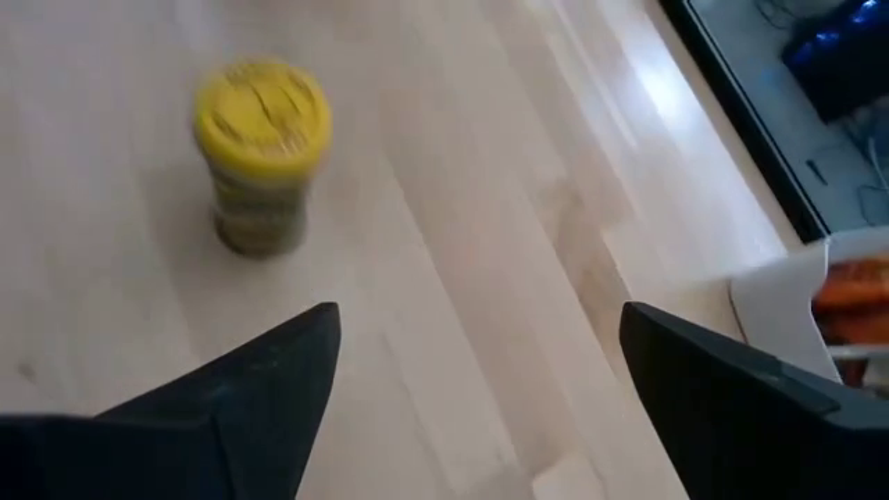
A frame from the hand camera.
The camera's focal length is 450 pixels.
Prompt: Is the yellow lid positioned less than 0.088 m from the arm's fingertips?
Response: No.

